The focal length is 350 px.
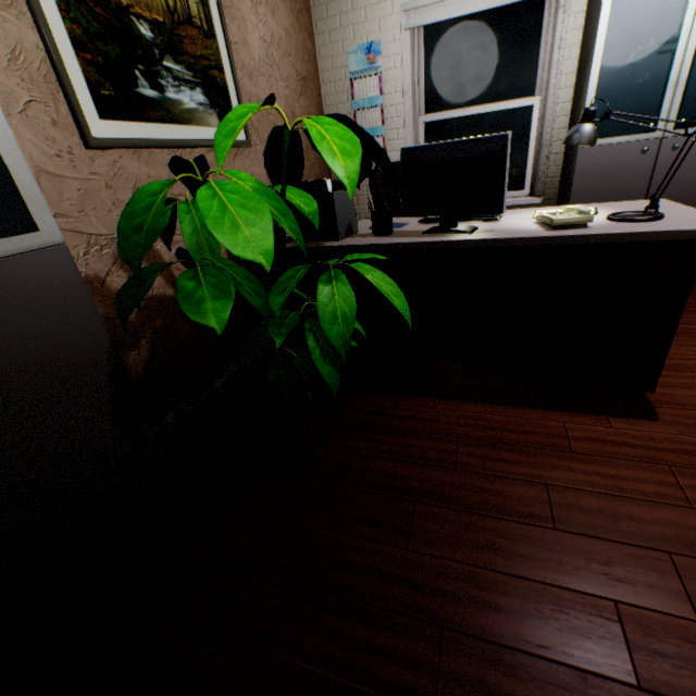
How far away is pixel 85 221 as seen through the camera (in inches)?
60.6

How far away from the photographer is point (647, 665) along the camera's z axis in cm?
92

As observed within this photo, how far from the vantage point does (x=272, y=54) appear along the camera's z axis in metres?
2.79

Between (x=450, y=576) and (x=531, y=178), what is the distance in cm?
372

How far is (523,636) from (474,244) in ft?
4.88

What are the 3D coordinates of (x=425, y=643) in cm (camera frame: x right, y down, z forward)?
(23, 86, 102)

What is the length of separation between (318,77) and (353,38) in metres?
0.47

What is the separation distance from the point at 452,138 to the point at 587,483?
11.4ft

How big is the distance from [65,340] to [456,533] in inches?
56.6

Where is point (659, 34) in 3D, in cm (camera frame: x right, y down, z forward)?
(212, -213, 237)

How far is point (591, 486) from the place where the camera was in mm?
1405

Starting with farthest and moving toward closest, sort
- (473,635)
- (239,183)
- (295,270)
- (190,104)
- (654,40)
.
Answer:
1. (654,40)
2. (190,104)
3. (295,270)
4. (239,183)
5. (473,635)

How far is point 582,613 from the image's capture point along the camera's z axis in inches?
40.9

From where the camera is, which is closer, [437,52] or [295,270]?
[295,270]

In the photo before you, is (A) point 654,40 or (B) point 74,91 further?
(A) point 654,40

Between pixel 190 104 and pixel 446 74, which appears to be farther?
pixel 446 74

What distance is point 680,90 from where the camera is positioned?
2.46 meters

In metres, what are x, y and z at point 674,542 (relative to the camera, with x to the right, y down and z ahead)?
(1.11, 0.66, 1.18)

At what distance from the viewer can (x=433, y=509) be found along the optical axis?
1397 millimetres

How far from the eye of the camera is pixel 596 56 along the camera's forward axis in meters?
2.51

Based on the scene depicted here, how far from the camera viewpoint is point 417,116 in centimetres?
356

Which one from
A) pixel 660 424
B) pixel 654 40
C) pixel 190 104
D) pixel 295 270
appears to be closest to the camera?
pixel 295 270

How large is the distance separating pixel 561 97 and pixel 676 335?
2284mm
